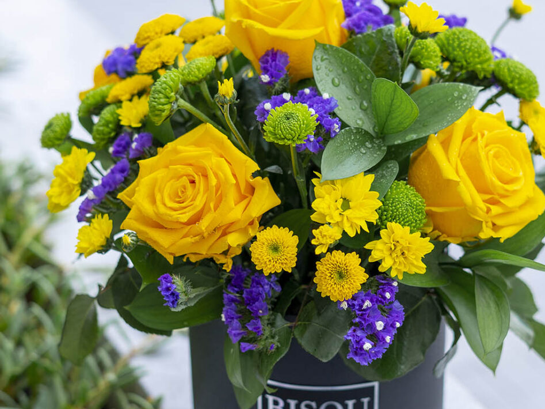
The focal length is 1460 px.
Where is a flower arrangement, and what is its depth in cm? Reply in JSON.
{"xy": [326, 180], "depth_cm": 83.7}
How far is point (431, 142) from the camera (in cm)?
86.7
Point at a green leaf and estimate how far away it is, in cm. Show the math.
Position in the image: (467, 314)
Opposite edges: (449, 268), (492, 371)
Size in pixels = √((492 − 449)² + (371 − 268)²) = 112 px
True size ≈ 6.8 cm
Distance from the camera = focal length × true size ÷ size in pixels = 1460 × 6.8 ÷ 112 = 88.6 cm
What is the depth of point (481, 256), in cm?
88.8
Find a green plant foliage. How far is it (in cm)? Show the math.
Position in the image: (436, 110)
Opposite edges: (388, 144), (473, 85)
Size in pixels = √((473 − 388)² + (144 − 85)²) = 103 px
True size ≈ 6.2 cm
Distance from the camera = focal length × true size ÷ size in pixels = 1460 × 6.2 ÷ 103 = 87.9 cm
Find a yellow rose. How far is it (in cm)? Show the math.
Position in the image: (198, 198)
Opposite edges: (124, 220), (270, 182)
Size in pixels = √((270 − 124)² + (220 − 182)²) = 151 px
True size ≈ 8.7 cm
Distance from the camera = focal length × true size ÷ size in pixels = 1460 × 8.7 ÷ 151 = 84.1 cm
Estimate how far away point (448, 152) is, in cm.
86.3
